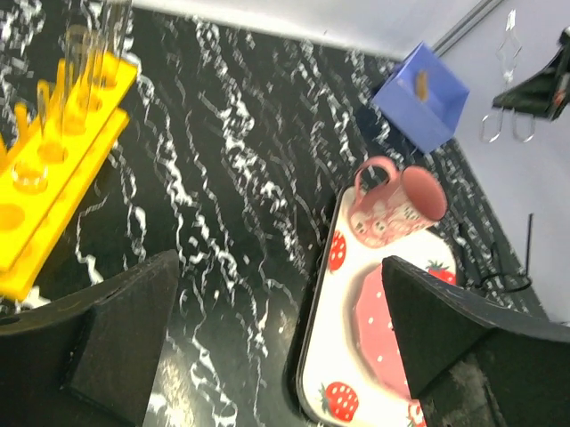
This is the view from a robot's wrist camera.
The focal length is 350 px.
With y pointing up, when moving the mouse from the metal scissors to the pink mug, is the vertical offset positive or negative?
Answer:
Negative
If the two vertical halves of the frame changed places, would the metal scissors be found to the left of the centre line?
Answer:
Yes
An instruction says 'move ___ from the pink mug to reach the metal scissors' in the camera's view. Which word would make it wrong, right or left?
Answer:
Left
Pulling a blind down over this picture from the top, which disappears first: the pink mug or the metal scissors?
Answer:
The metal scissors
